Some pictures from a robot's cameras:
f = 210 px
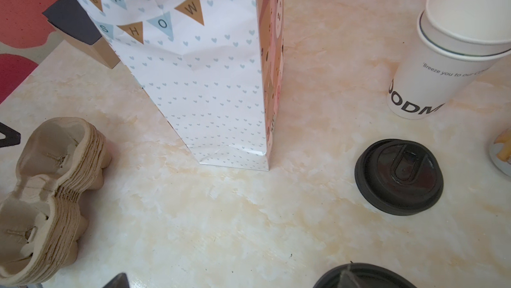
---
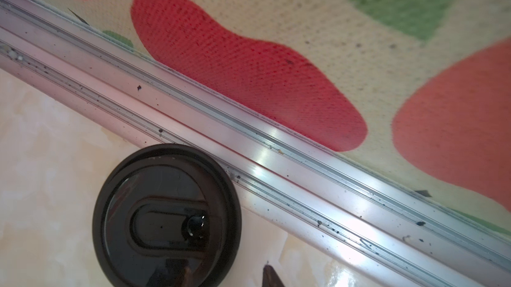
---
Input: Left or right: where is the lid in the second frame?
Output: left
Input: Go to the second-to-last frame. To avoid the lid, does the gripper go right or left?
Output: left
